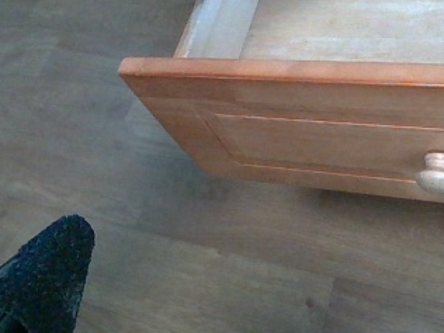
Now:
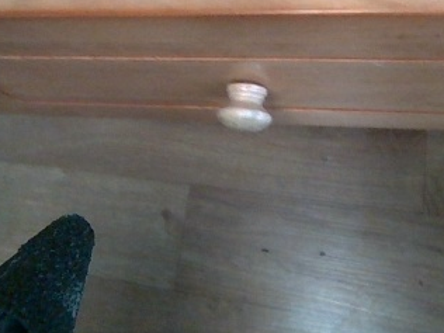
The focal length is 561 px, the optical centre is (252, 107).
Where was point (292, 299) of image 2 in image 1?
out of view
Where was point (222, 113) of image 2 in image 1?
[422, 175]
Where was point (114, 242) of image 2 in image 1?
[258, 323]
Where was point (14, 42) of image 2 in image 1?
[270, 104]
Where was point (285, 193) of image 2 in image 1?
[428, 296]
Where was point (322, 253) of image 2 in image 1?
out of view
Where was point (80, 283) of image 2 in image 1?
on the gripper
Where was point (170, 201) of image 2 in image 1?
[315, 291]
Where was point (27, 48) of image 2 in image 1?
[277, 110]
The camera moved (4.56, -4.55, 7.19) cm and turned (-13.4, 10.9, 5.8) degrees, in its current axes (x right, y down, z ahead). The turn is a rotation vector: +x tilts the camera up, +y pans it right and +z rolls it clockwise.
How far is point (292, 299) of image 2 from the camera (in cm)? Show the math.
Match in image 1: out of view, so can't triangulate
Depth by eye: about 53.3 cm
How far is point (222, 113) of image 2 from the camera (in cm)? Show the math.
Match in image 1: (422, 175)
Lens distortion: small
Corrected for the turn = (422, 175) rotated by (13.4, -10.9, -5.8) degrees = (310, 31)
Parallax in x = 310 - 222 = 88 px
Pixels from centre = 310 - 252 = 58 px
Depth = (focal length * move right - pixels from centre * move ahead) / parallax = (561 * 4.56 - 58 * 7.19) / 88 = (2558.16 - 417.02) / 88 = 2141.14 / 88 = 24.3 cm
